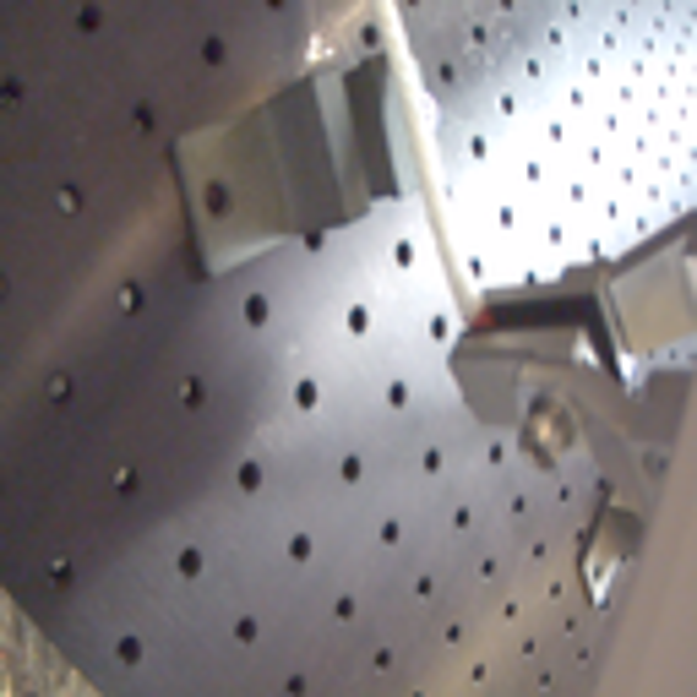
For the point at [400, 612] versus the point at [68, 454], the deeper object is the point at [400, 612].
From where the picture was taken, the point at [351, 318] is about 7 inches away.
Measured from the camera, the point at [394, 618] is 8 inches away.
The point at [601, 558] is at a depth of 11 inches.
